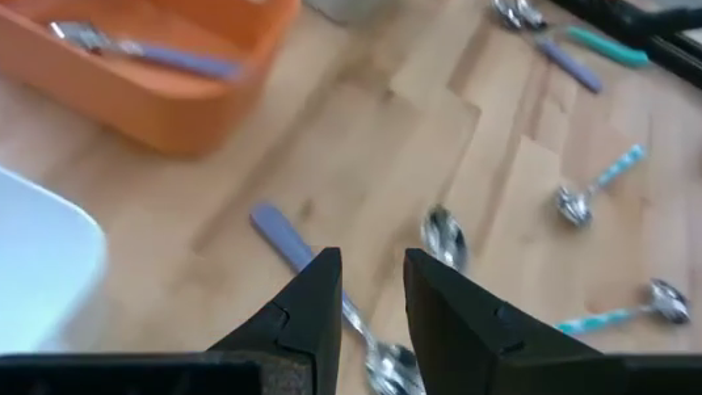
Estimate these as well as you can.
In this image, the depth of the surface at x=210, y=320 is roughly 238 mm.
In this image, the depth of the surface at x=47, y=202 is roughly 189 mm.
In this image, the depth of the surface at x=377, y=142 is roughly 346 mm.
In this image, the depth of the surface at x=309, y=93 is roughly 350 mm.
In this image, the depth of the surface at x=504, y=120 is roughly 410 mm.
In this image, the depth of the surface at x=427, y=306 is roughly 84 mm.
